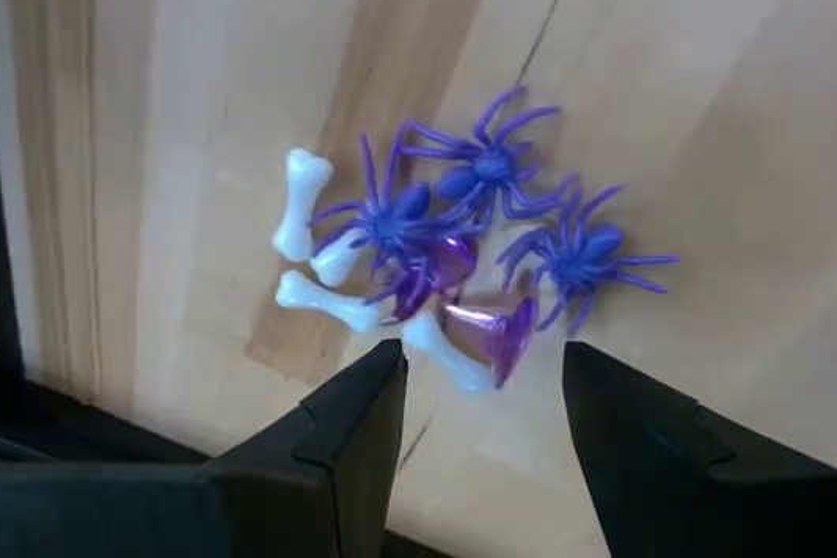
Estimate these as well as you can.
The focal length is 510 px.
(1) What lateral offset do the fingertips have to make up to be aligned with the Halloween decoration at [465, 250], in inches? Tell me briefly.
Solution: Around 0.2 inches to the left.
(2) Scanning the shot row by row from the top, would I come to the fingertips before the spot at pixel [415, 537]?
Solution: Yes.
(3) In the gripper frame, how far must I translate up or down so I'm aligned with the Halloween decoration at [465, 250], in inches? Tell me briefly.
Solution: The Halloween decoration at [465, 250] is 1.0 inches up.
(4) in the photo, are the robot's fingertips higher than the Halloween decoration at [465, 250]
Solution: No.
